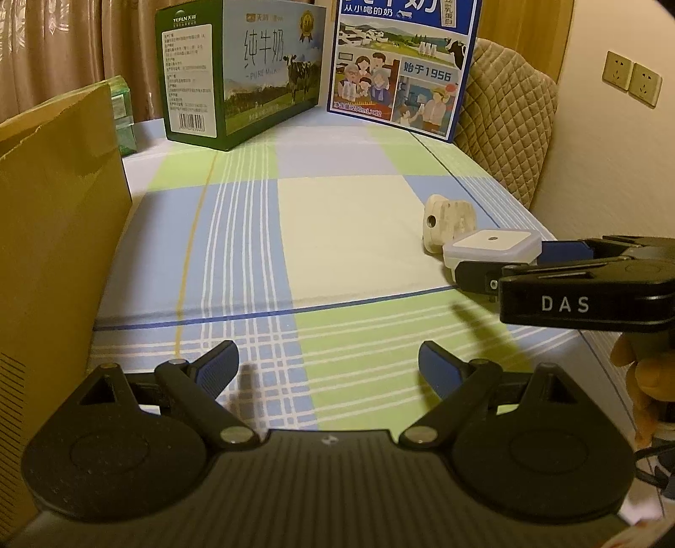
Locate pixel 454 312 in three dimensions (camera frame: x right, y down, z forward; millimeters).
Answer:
(89, 32, 211)

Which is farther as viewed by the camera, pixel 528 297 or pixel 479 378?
pixel 528 297

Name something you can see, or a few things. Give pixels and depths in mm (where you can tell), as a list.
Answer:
- checked bed [337,219]: 278 mm
- cardboard box [55,235]

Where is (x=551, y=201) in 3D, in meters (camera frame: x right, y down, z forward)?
(0.630, -0.190, 0.721)

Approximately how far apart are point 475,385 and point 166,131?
0.477 metres

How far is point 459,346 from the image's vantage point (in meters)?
0.190

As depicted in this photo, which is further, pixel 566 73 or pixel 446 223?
pixel 566 73

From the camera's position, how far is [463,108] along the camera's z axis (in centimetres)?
53.0

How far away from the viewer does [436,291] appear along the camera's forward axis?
22.4 cm

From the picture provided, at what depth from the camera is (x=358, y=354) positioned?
0.182 metres

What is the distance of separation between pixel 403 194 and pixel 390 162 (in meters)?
0.079

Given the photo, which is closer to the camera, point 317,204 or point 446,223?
point 446,223

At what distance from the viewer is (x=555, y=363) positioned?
0.178 meters

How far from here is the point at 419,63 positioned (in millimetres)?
398

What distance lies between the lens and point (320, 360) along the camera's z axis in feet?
0.580

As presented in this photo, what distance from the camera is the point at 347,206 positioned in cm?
29.5

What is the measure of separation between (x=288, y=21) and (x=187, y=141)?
228 millimetres

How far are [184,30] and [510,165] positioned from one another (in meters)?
0.718
